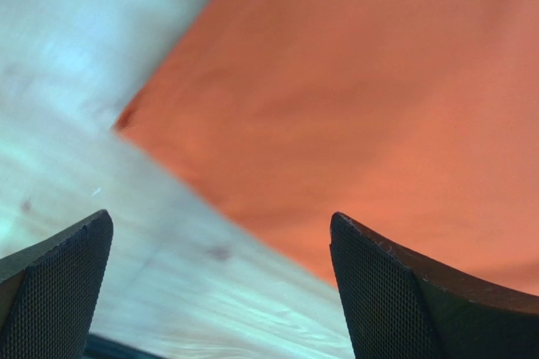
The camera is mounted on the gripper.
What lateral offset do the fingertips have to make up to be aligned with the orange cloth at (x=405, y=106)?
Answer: right 11.2cm
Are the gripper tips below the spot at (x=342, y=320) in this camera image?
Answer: no
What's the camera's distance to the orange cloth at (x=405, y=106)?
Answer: 23.1cm
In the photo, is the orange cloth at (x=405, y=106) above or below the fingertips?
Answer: above
